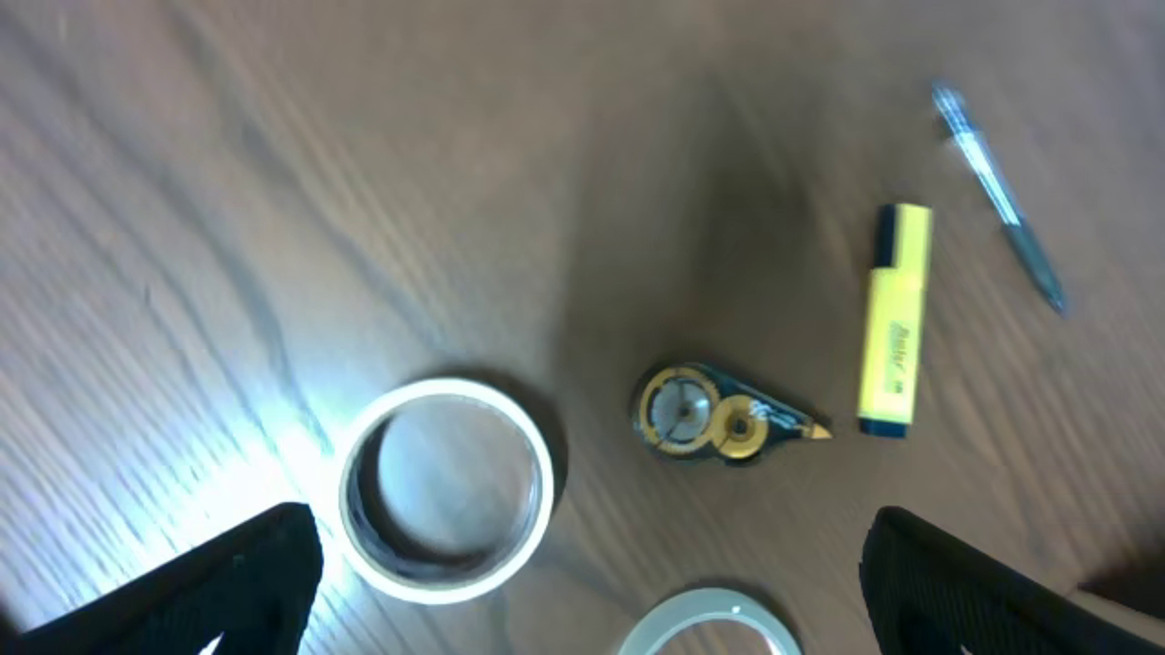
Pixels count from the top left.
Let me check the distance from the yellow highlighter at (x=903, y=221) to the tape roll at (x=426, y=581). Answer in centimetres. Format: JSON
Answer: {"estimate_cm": 28.0}
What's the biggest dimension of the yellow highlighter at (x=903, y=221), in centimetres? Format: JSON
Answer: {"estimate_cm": 11.6}
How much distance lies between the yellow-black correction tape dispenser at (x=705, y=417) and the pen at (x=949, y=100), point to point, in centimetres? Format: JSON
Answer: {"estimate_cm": 22.0}
